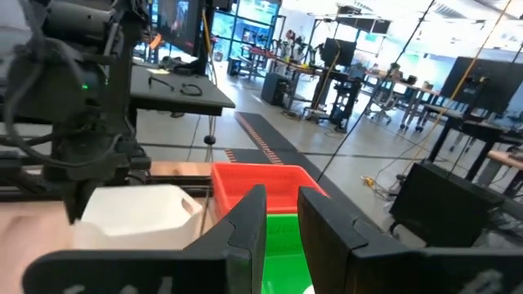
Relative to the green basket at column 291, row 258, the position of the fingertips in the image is higher.
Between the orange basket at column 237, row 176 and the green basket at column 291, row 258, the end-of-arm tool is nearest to the green basket.
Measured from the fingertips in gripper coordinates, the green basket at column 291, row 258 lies 0.029 m to the right, 0.196 m down and 0.175 m forward.
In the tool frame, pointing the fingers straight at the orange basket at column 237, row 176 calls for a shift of 0.048 m to the left and 0.132 m down.
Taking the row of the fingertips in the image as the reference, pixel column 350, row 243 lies below it.
